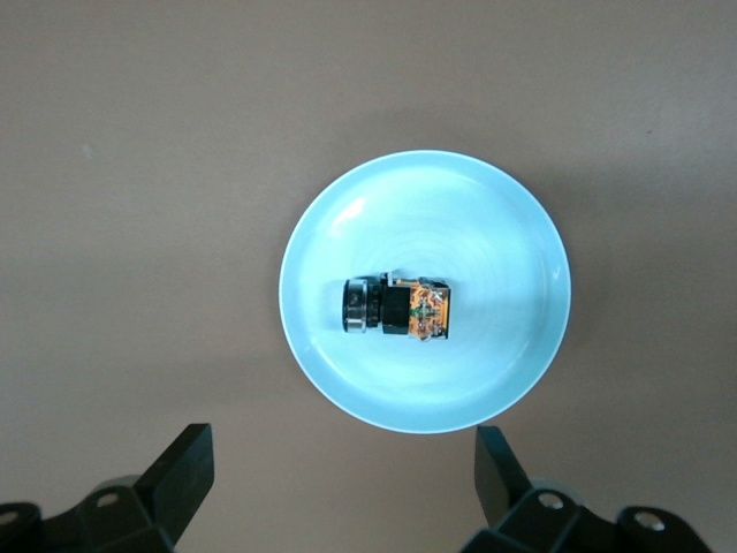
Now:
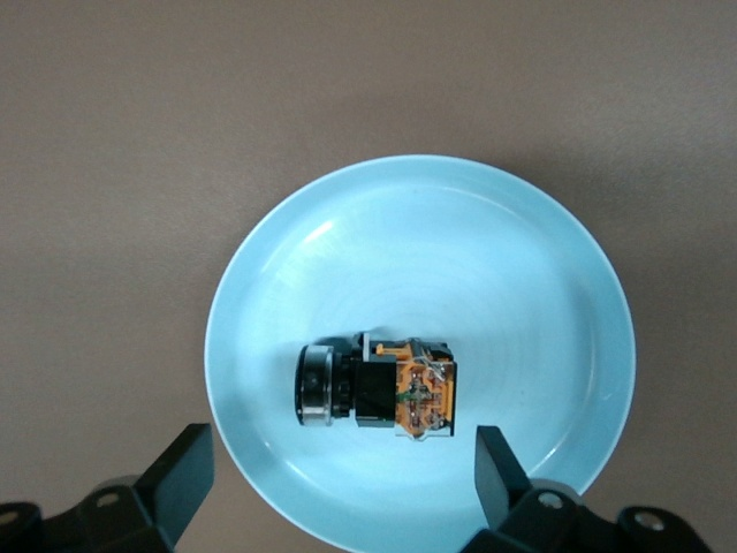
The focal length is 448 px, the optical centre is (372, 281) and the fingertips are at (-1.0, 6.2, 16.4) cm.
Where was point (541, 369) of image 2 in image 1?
[510, 301]
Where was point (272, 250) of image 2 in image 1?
[324, 215]
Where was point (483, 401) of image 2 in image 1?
[470, 322]
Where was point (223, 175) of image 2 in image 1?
[292, 162]
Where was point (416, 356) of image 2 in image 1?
[423, 284]
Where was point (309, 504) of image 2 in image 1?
[348, 390]
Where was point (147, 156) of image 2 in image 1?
[239, 148]
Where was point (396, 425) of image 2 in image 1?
[409, 331]
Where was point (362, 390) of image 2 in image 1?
[387, 305]
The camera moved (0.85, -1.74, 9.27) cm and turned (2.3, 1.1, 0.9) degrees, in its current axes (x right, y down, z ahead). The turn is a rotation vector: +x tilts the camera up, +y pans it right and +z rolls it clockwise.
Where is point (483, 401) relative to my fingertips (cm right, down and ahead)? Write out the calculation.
Match in image 1: (470, 322)
Lens distortion: small
With the camera's turn undone = (470, 322) rotated by (-2.3, -1.1, -0.9) degrees = (462, 339)
Shift in y = 339 - 401 = -62 px
Pixels from centre = 339 - 281 = 58 px
Depth = (focal length · move down - pixels from centre · move ahead) / shift = (448 · (-1.74) - 58 · 9.27) / (-62) = (-779.52 - 537.66) / (-62) = -1317.18 / (-62) = 21.2 cm
Right of the camera = (x - centre x) · depth / focal length = (483 - 372) · 21.2 / 448 = 5.3 cm
Down from the camera = (y - centre y) · depth / focal length = (401 - 281) · 21.2 / 448 = 5.7 cm
Offset = (right, down, depth) - fingertips = (5.3, 5.7, 21.2) - (-1.0, 6.2, 16.4) = (6.3, -0.5, 4.8) cm
Between the fingers? no
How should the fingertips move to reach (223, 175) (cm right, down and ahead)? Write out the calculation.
Match in image 1: (292, 162)
Lens distortion: small
With the camera's turn undone = (292, 162) rotated by (-2.3, -1.1, -0.9) degrees = (282, 182)
Shift in x = 282 - 223 = 59 px
Pixels from centre = 282 - 372 = -90 px
Depth = (focal length · move right - pixels from centre · move ahead) / shift = (448 · 0.85 - (-90) · 9.27) / 59 = (380.8 - (-834.3)) / 59 = 1215.1 / 59 = 20.6 cm
Right of the camera = (x - centre x) · depth / focal length = (223 - 372) · 20.6 / 448 = -6.9 cm
Down from the camera = (y - centre y) · depth / focal length = (175 - 281) · 20.6 / 448 = -4.9 cm
Offset = (right, down, depth) - fingertips = (-6.9, -4.9, 20.6) - (-1.0, 6.2, 16.4) = (-5.9, -11.1, 4.2) cm
Between the fingers? no
